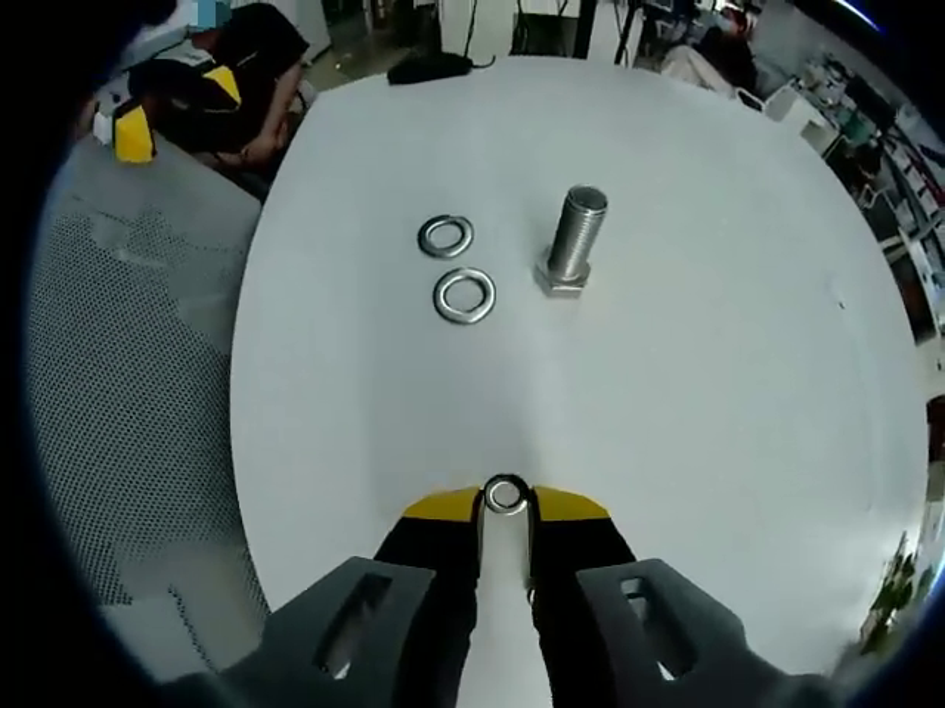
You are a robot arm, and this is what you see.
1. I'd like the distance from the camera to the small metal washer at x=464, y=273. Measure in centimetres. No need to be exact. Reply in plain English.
The distance between the lens and the small metal washer at x=464, y=273 is 18 centimetres.
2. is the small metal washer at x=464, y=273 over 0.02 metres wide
Yes.
